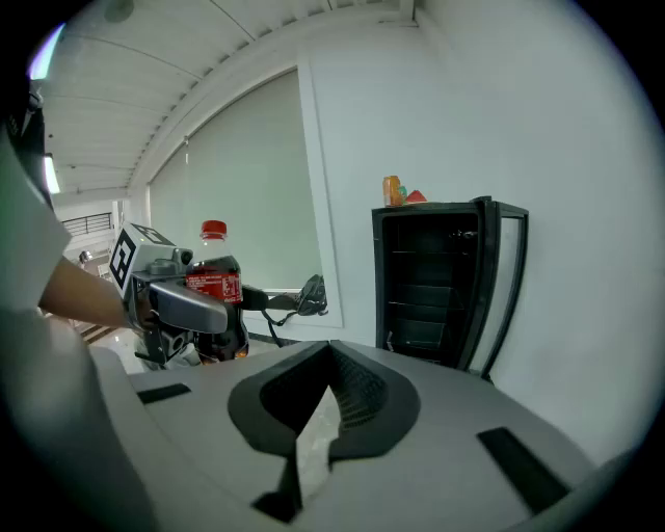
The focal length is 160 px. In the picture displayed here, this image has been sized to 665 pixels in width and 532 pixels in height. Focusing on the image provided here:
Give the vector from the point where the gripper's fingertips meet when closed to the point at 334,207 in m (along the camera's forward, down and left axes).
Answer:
(0.861, -0.436, -0.012)

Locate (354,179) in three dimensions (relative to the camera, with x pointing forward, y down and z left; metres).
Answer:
(0.874, -0.533, -0.131)

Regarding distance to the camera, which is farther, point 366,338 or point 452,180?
point 366,338

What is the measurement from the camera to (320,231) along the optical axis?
1044mm

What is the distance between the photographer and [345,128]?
2.585 ft

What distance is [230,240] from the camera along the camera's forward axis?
4.785 ft

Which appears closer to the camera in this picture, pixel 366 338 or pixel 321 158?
pixel 321 158

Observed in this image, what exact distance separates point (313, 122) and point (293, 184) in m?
0.462

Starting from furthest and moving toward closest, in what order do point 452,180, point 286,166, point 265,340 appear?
1. point 265,340
2. point 286,166
3. point 452,180

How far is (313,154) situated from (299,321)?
1.331 meters

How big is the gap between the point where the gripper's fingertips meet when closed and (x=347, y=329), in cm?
122.8

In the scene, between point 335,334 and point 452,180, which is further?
point 335,334

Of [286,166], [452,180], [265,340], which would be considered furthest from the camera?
[265,340]

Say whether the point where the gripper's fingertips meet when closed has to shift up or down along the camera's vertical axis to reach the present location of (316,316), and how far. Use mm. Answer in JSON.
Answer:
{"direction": "down", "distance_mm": 362}

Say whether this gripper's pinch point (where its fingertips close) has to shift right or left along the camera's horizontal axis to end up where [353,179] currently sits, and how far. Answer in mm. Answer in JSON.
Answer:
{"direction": "right", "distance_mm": 132}

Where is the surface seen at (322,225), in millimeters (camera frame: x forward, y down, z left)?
(1029, -275, 71)

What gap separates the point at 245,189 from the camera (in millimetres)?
1226

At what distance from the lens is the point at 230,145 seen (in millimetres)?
1140

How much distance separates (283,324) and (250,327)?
59.4cm

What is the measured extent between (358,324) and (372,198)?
3.005 feet

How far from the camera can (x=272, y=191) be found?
3.775ft

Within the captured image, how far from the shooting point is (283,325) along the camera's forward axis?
1449 mm

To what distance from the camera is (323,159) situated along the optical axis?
889 mm

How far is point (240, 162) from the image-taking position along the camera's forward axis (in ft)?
3.801

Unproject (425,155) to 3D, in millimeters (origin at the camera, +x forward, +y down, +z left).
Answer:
(704, -635, -523)

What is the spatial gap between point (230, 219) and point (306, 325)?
127.8 cm

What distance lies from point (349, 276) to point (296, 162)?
924 mm
